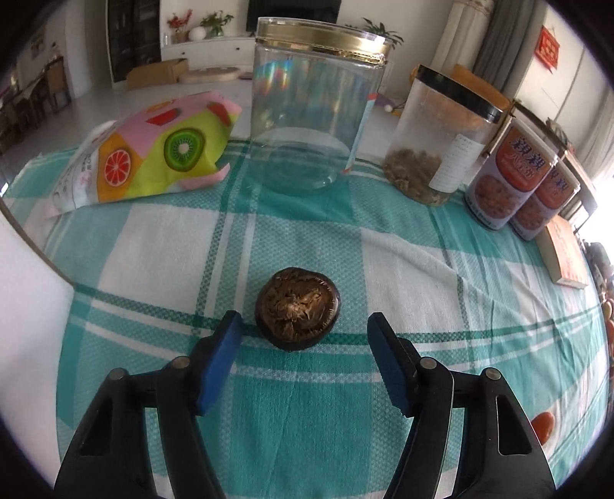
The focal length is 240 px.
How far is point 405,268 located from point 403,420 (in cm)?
10.2

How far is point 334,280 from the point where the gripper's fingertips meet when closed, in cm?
3.0

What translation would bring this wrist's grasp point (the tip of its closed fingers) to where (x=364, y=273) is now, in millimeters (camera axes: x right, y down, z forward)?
(39, -23, 20)

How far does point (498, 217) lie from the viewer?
0.190 metres

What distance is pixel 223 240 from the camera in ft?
0.485

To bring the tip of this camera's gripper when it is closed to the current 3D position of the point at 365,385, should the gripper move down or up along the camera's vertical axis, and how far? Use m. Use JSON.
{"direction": "down", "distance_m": 0.037}

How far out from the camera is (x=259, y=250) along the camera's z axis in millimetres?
148

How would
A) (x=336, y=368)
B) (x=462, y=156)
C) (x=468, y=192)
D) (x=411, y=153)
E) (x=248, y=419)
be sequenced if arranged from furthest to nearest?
(x=468, y=192) → (x=411, y=153) → (x=462, y=156) → (x=336, y=368) → (x=248, y=419)

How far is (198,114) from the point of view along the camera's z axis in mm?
153

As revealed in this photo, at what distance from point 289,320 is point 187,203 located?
11.8 cm

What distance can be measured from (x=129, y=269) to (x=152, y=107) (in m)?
0.169

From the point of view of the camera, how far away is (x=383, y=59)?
0.352ft

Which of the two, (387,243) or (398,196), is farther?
(398,196)

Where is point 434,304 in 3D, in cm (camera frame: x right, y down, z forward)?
(9.0, 3.5, 14.4)

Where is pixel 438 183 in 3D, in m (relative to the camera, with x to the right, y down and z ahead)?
(0.121, -0.064, 0.183)

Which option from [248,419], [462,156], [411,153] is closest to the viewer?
[248,419]

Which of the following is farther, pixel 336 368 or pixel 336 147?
pixel 336 147

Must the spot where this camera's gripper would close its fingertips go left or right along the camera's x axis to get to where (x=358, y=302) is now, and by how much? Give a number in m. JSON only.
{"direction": "right", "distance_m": 0.033}

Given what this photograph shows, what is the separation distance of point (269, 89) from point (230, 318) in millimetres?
142

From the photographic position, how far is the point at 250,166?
0.622 feet

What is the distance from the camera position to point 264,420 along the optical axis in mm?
96

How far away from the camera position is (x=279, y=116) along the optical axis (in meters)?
0.147

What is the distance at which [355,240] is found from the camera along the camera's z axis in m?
0.163

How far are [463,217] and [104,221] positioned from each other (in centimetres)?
33.3

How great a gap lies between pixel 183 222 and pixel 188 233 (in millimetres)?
12

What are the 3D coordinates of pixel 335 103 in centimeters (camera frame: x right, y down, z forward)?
(2.1, -9.9, 13.2)

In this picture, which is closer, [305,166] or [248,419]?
[248,419]
